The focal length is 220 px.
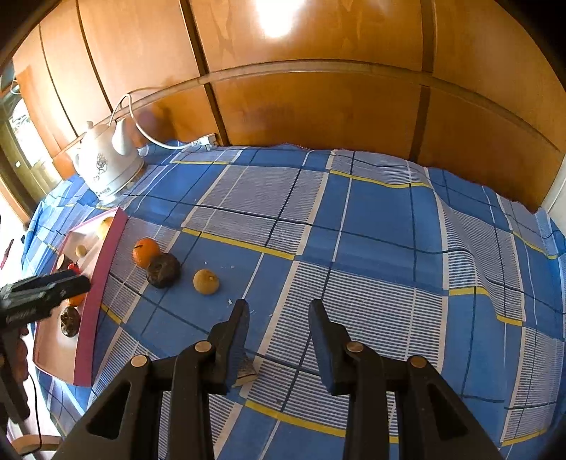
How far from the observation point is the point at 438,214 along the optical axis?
219mm

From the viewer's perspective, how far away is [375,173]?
30.3 cm

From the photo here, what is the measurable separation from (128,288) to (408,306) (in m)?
0.338

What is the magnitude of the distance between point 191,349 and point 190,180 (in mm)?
351

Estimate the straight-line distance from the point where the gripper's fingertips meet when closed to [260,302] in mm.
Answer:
89

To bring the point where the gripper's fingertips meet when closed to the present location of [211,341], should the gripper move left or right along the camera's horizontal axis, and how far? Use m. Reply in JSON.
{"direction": "left", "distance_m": 0.029}

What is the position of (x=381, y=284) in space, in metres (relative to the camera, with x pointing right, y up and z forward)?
(0.106, -0.038, 0.204)

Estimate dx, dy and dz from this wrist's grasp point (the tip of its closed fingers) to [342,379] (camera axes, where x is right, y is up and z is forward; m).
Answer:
(0.022, -0.011, -0.064)

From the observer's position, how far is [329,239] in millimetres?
245

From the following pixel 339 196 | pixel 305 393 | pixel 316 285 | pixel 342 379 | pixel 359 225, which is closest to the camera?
pixel 342 379

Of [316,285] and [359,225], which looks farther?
[359,225]

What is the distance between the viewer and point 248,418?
0.145 m

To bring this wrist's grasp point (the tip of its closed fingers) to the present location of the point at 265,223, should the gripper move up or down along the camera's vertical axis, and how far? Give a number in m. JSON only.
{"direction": "up", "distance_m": 0.066}

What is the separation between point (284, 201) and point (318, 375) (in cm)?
21.6

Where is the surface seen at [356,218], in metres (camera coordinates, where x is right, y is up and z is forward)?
(0.097, 0.036, 0.257)

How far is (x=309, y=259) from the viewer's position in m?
0.234

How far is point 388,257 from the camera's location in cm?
22.0

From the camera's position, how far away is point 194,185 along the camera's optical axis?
0.348m

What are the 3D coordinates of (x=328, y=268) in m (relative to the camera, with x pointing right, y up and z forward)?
(0.052, -0.022, 0.225)

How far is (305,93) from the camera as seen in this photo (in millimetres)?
300

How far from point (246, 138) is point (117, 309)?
395 mm

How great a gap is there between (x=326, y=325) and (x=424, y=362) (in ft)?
0.160

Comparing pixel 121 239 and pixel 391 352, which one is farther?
pixel 121 239

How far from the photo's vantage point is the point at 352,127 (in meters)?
0.324

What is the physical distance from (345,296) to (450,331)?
0.125 metres

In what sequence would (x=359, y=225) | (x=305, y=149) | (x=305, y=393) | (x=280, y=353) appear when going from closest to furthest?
1. (x=305, y=393)
2. (x=280, y=353)
3. (x=359, y=225)
4. (x=305, y=149)

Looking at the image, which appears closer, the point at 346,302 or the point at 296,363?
the point at 296,363
